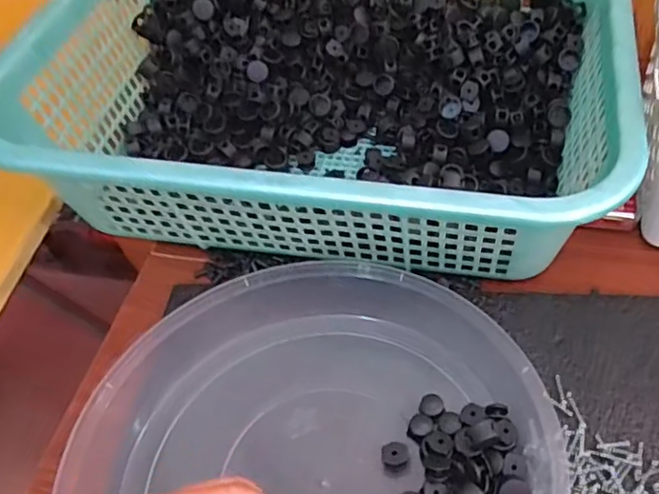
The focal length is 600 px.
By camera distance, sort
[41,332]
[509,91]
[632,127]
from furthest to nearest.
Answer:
1. [41,332]
2. [509,91]
3. [632,127]

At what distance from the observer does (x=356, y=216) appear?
346 mm

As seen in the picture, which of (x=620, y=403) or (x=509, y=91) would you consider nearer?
(x=620, y=403)

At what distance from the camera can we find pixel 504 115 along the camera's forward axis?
1.391 ft

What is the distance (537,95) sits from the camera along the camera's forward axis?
0.42 m

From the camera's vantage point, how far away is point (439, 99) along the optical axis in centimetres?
44.3

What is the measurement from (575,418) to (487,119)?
228mm

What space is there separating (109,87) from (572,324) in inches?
14.83

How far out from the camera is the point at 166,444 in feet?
1.08

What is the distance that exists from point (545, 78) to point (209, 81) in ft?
0.85

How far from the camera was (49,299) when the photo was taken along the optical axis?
1.09 m

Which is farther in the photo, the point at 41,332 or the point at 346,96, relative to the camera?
the point at 41,332

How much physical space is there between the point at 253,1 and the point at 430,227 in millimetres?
285

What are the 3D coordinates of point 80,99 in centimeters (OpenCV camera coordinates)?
(-17.0, -10.1, 45.9)

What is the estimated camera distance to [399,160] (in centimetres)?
44.2

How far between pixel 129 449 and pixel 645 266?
0.34 metres

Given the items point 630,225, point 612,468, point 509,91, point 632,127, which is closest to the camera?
point 612,468

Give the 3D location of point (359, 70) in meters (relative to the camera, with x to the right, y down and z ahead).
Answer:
(0.027, -0.141, 0.502)

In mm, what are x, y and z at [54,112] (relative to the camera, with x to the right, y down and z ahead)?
(-178, -86, 436)

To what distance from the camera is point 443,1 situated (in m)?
0.48

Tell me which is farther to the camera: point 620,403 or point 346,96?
point 346,96

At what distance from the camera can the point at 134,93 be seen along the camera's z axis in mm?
513

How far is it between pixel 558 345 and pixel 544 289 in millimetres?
46
